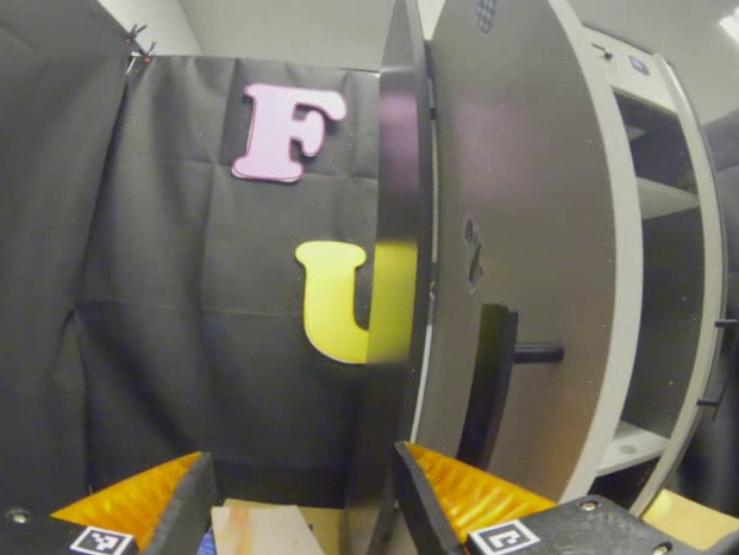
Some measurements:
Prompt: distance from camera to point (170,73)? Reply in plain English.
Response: 84.4 cm from the camera.

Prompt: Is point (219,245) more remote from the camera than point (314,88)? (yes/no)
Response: no

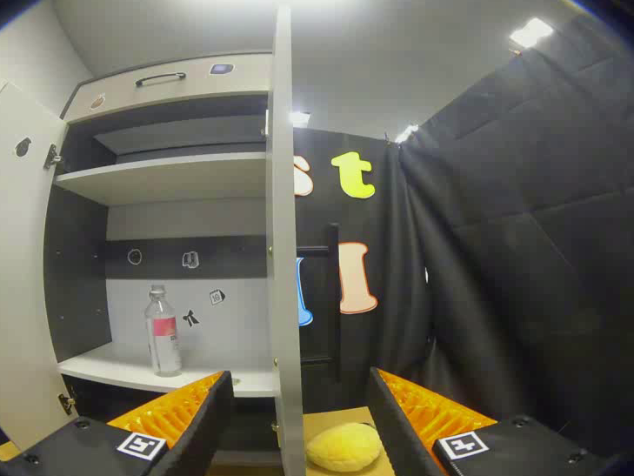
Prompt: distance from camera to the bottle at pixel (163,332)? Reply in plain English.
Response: 44.9 cm from the camera.

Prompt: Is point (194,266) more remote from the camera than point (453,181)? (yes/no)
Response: no

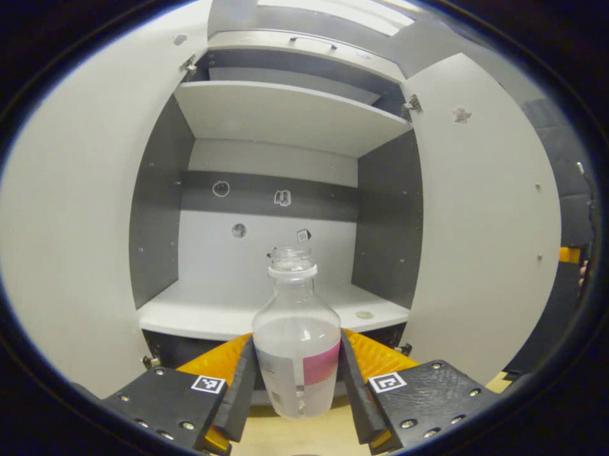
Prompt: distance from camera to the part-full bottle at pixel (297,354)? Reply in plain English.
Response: 9.8 cm from the camera.

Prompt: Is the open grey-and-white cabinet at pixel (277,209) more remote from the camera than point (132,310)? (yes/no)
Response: yes

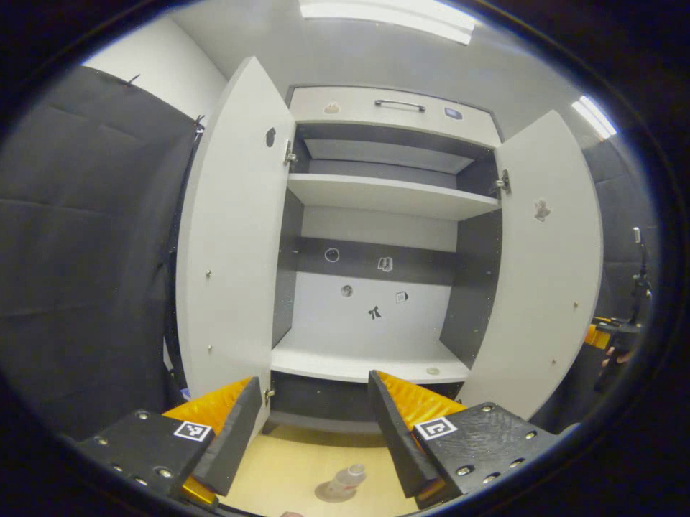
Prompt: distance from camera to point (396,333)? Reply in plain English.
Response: 63.0 cm from the camera.

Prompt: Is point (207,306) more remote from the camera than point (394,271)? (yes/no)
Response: no

